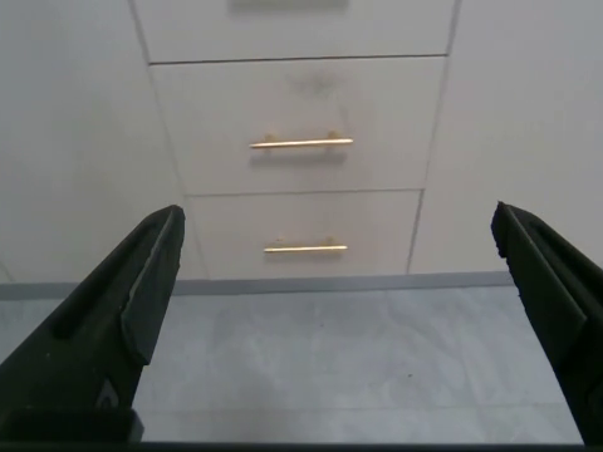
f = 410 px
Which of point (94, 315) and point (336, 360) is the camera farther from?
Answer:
Point (336, 360).
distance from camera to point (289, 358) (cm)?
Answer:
81.0 centimetres.
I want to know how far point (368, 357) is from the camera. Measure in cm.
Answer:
80.1 centimetres.
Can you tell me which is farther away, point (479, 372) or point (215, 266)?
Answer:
Point (215, 266).
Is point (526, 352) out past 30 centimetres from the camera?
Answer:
Yes.
